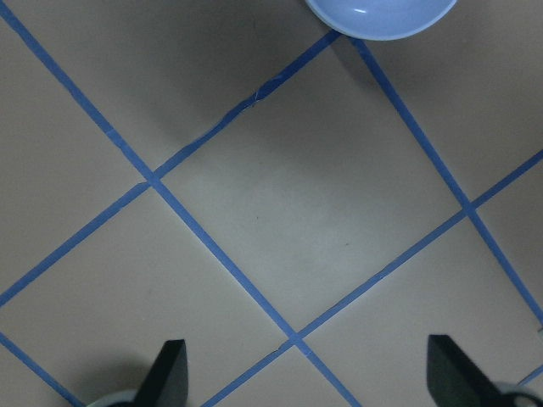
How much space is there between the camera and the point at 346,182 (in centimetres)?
43.3

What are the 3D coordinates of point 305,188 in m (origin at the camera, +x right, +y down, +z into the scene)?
(0.030, -0.015, 0.427)

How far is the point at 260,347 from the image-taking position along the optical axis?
0.463 m

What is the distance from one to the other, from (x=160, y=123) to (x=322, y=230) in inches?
8.06

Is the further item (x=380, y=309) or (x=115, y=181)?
(x=380, y=309)

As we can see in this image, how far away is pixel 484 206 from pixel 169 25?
0.389 metres

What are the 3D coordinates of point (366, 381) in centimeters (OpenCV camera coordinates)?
(10.9, 22.2, 49.0)

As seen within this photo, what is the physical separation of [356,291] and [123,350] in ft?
0.901

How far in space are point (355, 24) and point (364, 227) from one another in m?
0.211

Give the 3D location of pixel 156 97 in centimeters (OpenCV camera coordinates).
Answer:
(-12.0, -10.4, 39.1)

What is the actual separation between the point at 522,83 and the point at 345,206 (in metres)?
0.228

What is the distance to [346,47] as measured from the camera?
38.5 cm

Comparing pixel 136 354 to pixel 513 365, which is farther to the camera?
pixel 513 365

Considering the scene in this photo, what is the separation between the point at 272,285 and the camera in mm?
449

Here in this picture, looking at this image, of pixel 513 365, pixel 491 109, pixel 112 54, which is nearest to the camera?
pixel 112 54

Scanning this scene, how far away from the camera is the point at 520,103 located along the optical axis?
1.399 feet

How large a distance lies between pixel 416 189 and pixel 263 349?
0.254m

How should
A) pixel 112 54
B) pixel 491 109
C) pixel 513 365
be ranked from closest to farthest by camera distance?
1. pixel 112 54
2. pixel 491 109
3. pixel 513 365

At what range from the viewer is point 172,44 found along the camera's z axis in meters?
0.380

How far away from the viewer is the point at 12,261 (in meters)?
0.409

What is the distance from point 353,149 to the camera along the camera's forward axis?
42.2 centimetres

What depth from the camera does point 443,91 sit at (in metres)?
0.416
